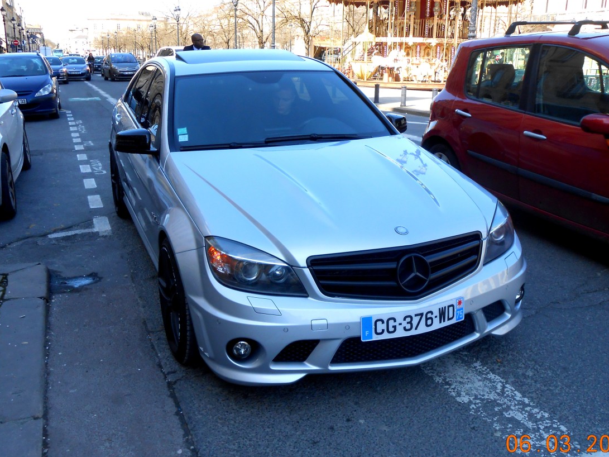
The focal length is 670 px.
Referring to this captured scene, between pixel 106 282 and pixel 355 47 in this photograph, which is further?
pixel 355 47

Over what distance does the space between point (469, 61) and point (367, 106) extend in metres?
2.15

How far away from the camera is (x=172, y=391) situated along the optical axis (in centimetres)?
335

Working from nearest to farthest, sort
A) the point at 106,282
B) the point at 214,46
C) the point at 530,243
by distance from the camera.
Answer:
the point at 106,282 → the point at 530,243 → the point at 214,46

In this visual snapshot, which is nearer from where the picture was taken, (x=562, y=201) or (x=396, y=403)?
(x=396, y=403)

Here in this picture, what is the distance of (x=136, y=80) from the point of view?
5.99 m

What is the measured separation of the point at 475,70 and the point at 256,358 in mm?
4399

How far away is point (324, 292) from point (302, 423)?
2.09 ft

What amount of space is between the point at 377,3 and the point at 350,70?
12.8 ft

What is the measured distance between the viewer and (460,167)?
6.47 metres

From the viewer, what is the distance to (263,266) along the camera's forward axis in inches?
117

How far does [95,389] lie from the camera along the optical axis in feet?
11.1

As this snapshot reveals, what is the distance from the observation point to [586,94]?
16.7 feet

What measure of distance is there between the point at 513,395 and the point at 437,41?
113 ft

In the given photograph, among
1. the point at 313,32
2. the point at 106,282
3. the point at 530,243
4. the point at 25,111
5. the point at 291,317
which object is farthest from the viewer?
the point at 313,32

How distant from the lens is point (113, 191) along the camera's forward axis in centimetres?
680

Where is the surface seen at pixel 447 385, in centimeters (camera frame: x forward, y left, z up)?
(339, -73, -80)

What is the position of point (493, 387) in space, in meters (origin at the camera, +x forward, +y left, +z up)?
(3.37, -0.95, -0.80)

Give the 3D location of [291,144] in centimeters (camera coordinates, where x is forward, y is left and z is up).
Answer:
(419, 8, 53)

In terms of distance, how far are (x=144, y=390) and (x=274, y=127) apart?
1.86m

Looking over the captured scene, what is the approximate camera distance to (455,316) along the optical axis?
313cm

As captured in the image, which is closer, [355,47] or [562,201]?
[562,201]

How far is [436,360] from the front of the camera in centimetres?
367
